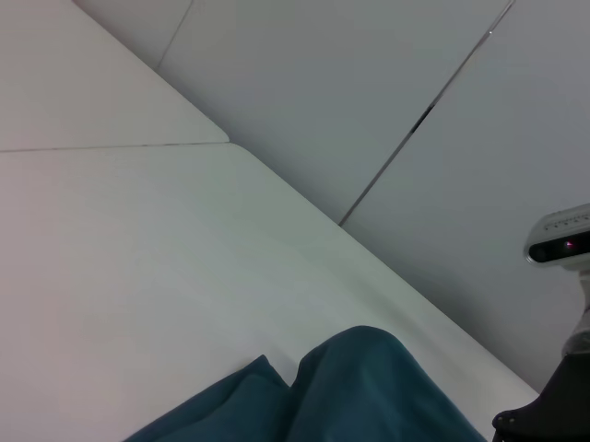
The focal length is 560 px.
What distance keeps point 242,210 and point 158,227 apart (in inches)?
6.16

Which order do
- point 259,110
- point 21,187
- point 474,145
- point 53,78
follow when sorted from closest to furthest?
point 21,187 → point 53,78 → point 474,145 → point 259,110

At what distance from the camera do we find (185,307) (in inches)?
17.24

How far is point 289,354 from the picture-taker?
467 mm

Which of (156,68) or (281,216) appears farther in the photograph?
(156,68)

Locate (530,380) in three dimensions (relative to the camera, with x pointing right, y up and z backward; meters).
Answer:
(0.325, -0.210, -0.763)

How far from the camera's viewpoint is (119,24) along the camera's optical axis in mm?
924

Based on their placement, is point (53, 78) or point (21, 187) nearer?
point (21, 187)

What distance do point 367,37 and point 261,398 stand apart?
21.68 inches

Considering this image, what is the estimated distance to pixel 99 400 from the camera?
0.321 metres

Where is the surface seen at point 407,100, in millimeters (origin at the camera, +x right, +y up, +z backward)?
(161, 168, -762)

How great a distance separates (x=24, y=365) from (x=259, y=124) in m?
0.602

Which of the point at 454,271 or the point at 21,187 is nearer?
the point at 21,187

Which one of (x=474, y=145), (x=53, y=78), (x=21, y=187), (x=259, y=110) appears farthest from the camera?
(x=259, y=110)

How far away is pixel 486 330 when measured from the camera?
0.776 metres

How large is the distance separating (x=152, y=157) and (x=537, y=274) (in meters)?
0.508

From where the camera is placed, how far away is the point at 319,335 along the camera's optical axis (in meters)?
0.521

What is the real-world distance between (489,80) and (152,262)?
19.45 inches

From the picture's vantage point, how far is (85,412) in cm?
30.9

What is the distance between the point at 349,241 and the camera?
772 mm

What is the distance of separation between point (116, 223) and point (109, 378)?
6.81 inches

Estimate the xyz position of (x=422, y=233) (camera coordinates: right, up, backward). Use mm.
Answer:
(187, -12, -788)

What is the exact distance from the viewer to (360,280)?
68.5cm
